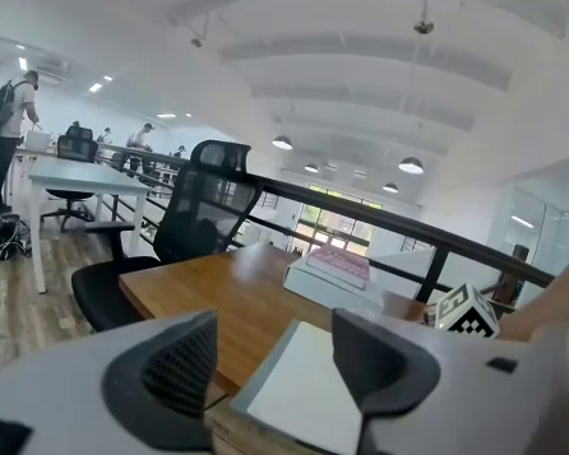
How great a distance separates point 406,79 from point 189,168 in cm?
403.8

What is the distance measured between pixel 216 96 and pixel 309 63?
2348 millimetres

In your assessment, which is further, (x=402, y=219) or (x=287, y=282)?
(x=402, y=219)

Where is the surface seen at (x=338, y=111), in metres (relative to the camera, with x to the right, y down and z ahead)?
(1.404, -2.925, 4.322)

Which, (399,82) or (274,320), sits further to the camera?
(399,82)

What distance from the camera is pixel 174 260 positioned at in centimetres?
85.2

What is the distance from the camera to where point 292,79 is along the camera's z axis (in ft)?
12.273

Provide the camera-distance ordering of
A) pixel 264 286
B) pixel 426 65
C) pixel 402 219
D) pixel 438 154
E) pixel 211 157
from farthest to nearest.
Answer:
1. pixel 438 154
2. pixel 426 65
3. pixel 211 157
4. pixel 402 219
5. pixel 264 286

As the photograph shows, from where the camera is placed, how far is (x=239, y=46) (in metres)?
2.942

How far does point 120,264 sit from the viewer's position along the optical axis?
698 mm

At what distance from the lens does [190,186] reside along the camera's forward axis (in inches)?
35.68

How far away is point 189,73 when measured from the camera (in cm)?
306.3

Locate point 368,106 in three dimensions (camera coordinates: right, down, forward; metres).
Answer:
(1.945, -2.748, 3.762)

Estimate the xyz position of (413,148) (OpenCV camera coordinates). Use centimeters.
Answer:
(355.5, -211.3, 448.0)

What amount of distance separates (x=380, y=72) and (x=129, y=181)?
4.192 m

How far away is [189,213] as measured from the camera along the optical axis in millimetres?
876

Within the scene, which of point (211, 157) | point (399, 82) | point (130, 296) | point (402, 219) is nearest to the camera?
point (130, 296)

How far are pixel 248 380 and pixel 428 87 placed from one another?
4.545 m

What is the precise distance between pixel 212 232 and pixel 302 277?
0.534 m

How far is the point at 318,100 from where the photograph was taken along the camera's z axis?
13.448ft

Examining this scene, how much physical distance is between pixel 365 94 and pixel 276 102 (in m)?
2.410

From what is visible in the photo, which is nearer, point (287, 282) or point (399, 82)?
point (287, 282)

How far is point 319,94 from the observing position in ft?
13.097
